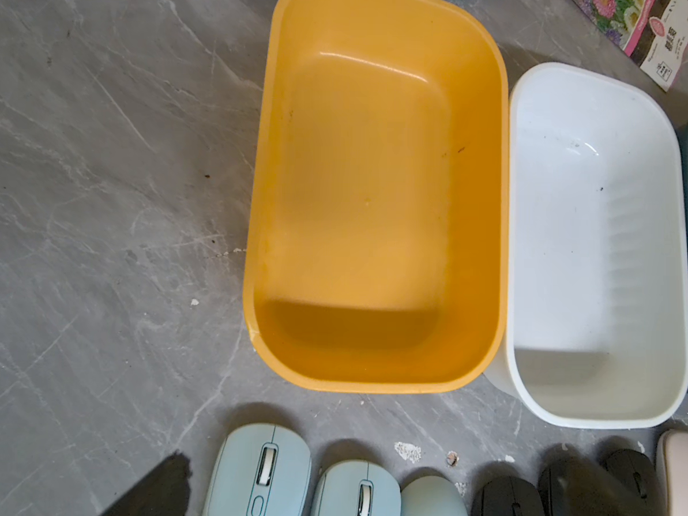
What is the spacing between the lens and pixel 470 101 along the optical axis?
292mm

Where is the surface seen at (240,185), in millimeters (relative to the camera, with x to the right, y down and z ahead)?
(-72, -48, 281)

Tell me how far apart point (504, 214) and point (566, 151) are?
0.157 metres

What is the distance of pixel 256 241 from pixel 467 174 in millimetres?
167

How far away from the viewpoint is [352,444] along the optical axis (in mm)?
274

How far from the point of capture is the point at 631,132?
0.322 metres

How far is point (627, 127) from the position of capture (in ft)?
1.054

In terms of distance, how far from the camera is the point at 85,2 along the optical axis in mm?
274

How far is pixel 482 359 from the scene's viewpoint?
231mm

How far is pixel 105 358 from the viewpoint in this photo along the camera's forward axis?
0.818 feet

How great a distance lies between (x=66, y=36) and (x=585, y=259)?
0.430 m

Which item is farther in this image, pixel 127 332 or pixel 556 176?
pixel 556 176

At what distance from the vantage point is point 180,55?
284 mm

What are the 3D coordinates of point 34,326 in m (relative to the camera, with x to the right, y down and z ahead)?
(-0.183, 0.038, 0.244)

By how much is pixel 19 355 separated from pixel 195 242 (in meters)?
0.113

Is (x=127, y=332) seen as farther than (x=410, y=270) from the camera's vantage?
No

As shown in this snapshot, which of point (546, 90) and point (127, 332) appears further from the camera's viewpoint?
point (546, 90)

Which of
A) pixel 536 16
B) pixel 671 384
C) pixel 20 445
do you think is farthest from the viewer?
pixel 536 16

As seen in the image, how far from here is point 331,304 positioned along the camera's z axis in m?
0.281

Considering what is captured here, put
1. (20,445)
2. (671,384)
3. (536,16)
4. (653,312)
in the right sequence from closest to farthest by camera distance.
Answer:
(20,445)
(671,384)
(653,312)
(536,16)

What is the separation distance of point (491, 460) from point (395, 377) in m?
0.131

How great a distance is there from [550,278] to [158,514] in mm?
329

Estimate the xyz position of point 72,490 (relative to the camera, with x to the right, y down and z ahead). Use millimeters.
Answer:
(-157, 127, 236)
